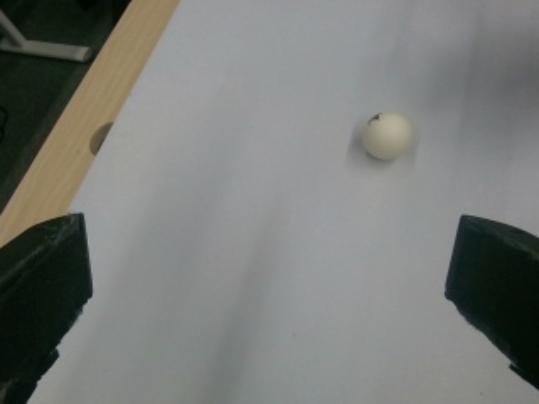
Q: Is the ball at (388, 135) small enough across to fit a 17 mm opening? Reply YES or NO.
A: NO
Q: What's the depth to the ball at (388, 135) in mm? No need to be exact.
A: The ball at (388, 135) has a depth from the camera of 298 mm.
